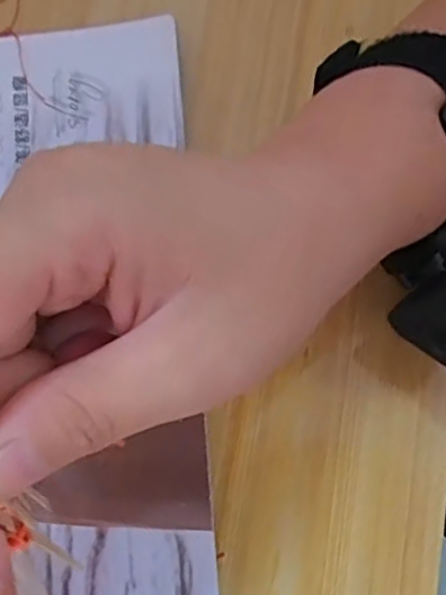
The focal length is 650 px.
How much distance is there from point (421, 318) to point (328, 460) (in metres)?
0.066

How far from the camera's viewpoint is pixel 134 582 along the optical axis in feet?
0.758

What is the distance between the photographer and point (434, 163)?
204 millimetres

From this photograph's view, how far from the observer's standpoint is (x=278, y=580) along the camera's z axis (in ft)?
0.791

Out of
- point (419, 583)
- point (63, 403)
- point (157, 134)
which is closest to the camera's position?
point (63, 403)

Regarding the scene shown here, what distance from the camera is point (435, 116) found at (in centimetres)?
20.8

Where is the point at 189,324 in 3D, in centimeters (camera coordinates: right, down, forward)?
(-0.7, 0.6, 14.2)

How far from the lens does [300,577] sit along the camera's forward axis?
0.242m

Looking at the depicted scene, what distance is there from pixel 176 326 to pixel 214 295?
0.011 meters

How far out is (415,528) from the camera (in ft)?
0.821

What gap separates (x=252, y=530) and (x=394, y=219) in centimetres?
13.3

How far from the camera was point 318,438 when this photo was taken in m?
0.260

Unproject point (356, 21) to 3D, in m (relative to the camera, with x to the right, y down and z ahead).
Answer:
(0.059, -0.122, 0.321)

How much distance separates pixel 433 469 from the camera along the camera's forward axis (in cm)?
25.8

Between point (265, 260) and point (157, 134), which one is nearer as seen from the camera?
point (265, 260)

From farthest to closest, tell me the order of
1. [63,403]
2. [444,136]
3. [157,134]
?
[157,134] > [444,136] > [63,403]

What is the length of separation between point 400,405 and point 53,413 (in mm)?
168

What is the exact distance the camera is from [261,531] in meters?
0.249

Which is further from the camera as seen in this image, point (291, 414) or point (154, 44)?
point (154, 44)

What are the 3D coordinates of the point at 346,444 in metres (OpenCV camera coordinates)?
(0.049, 0.059, 0.258)

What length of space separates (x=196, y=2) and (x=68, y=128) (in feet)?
0.287

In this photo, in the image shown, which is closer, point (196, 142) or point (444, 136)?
point (444, 136)
